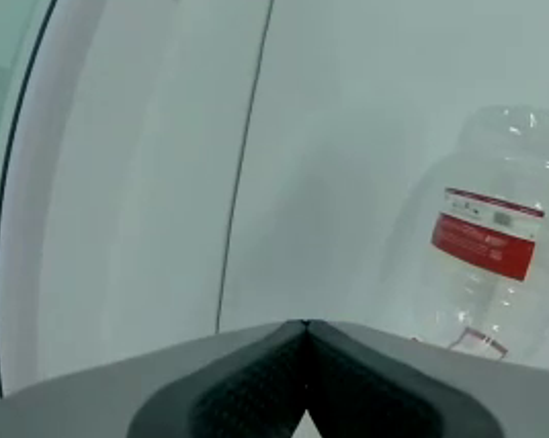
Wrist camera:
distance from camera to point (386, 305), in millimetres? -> Depth: 593 millimetres.
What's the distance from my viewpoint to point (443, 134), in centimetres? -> Looks like 52.4 centimetres.
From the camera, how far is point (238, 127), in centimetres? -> The camera is 59.0 centimetres from point (238, 127).
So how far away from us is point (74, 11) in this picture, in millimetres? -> Roughly 370 millimetres.
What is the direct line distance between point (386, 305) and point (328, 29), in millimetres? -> It comes to 564 millimetres.
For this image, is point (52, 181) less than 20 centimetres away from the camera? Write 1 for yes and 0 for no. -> 0
